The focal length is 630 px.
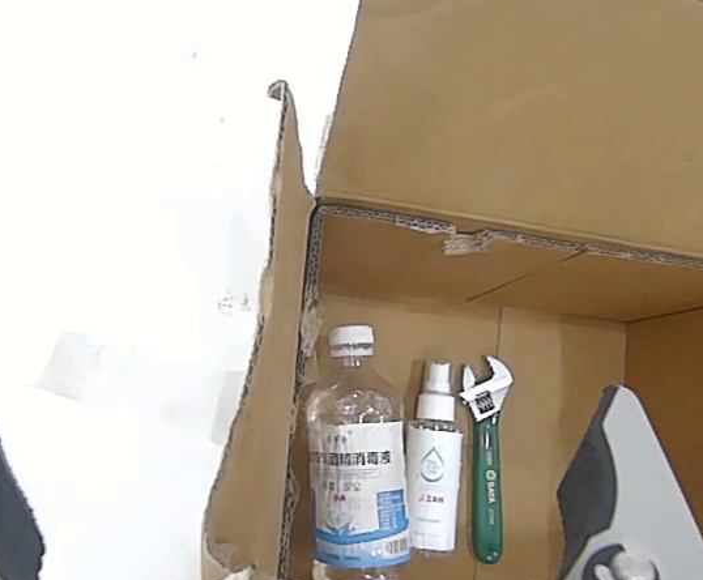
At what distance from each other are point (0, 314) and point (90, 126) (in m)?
0.152

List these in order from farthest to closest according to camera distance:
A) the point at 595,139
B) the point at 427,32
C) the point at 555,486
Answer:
1. the point at 555,486
2. the point at 595,139
3. the point at 427,32

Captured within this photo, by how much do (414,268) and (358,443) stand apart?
11.7 centimetres

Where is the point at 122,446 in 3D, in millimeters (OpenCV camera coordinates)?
(-160, 109, 416)

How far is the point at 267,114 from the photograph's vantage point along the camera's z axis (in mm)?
489

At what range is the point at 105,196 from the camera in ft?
1.462

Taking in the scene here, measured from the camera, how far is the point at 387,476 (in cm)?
38.9

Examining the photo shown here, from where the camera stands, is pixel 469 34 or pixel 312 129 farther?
pixel 312 129

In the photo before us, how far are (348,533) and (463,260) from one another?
0.182 meters

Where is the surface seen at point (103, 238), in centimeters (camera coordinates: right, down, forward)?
(-17.8, -3.8, 44.0)

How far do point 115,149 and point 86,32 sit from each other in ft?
0.304

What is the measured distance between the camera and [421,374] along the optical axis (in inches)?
18.76

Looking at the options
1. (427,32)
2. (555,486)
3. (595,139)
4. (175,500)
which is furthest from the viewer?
(555,486)

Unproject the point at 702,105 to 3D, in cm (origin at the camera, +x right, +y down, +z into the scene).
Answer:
(15.9, -8.3, 30.5)

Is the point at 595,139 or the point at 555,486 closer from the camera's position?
the point at 595,139

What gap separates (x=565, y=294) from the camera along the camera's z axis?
45.3 cm

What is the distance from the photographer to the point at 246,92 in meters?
0.488

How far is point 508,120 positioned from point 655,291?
0.631 feet

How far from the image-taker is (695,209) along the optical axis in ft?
1.130

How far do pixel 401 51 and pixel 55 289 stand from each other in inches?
11.43

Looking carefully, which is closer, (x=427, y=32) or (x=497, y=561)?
(x=427, y=32)

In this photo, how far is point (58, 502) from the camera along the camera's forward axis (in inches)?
15.65

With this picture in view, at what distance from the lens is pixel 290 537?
0.425 meters
